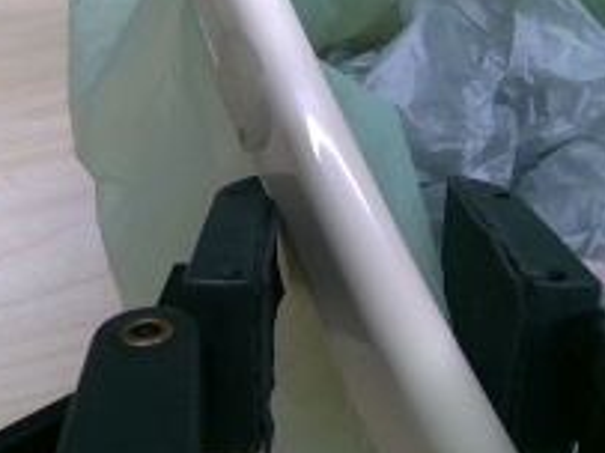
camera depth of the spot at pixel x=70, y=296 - 214 mm.
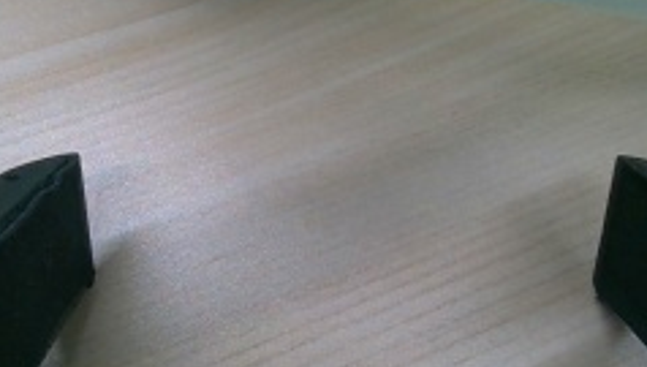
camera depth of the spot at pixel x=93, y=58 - 121 mm.
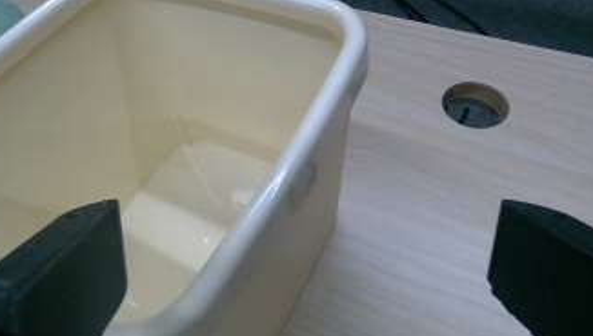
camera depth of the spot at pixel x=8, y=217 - 197 mm.
